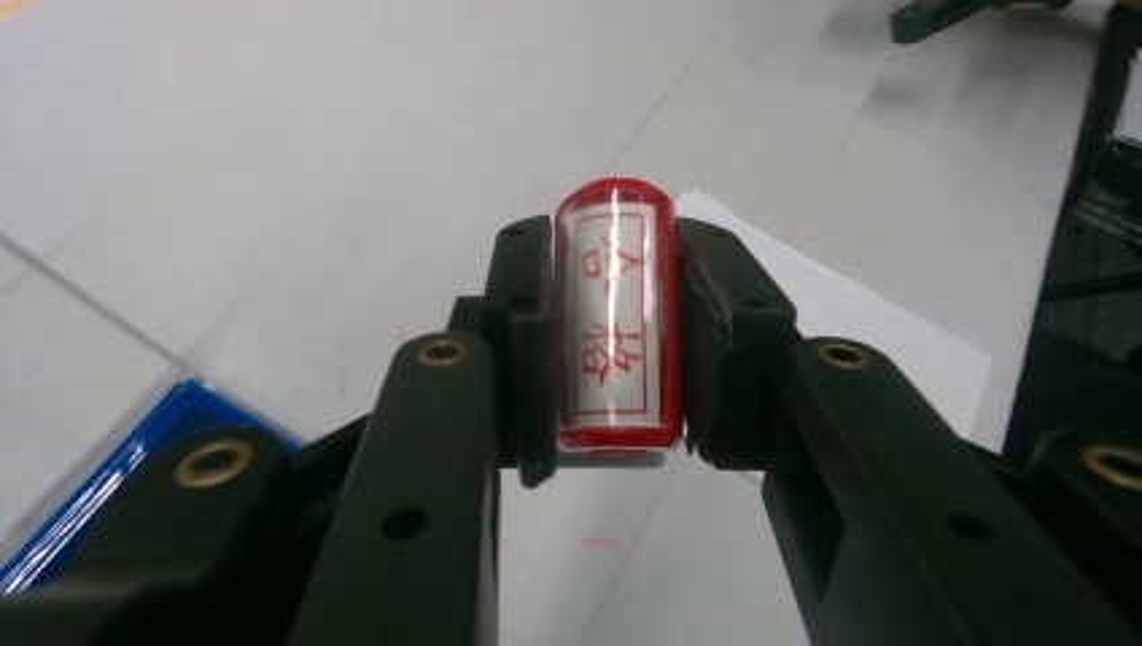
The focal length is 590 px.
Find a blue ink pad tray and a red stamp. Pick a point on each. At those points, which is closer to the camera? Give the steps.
Blue ink pad tray: at (82, 496), depth ≈ 18.2 cm
Red stamp: at (612, 324), depth ≈ 9.8 cm
Compare the depths: 9.8 < 18.2
Closer to the camera: red stamp
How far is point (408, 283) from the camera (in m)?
0.244
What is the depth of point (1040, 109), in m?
0.330
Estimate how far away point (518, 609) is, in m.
0.192
